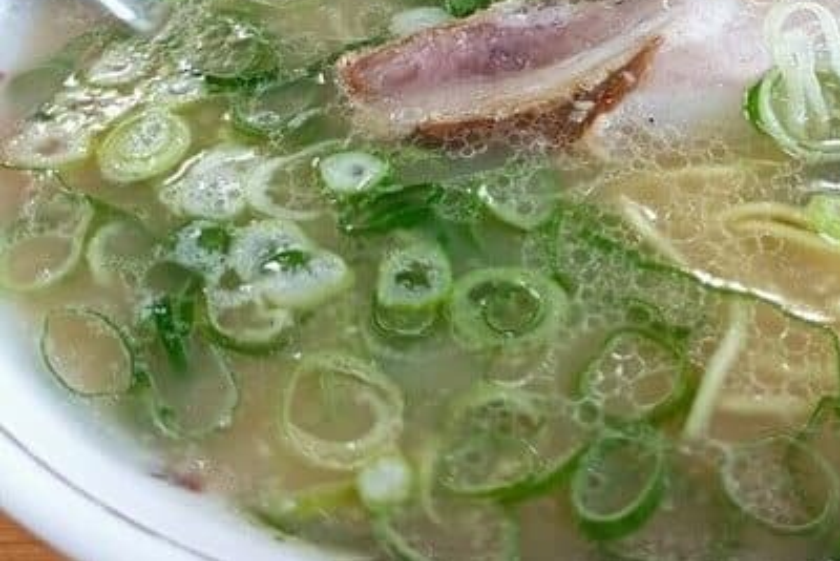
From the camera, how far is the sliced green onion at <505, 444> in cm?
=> 24.8
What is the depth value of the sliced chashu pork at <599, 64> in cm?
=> 29.2
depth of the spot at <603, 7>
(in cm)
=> 30.3
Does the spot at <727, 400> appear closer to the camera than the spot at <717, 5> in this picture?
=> Yes.
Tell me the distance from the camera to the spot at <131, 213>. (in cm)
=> 27.1
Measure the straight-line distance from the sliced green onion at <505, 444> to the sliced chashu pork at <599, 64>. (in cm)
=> 6.7
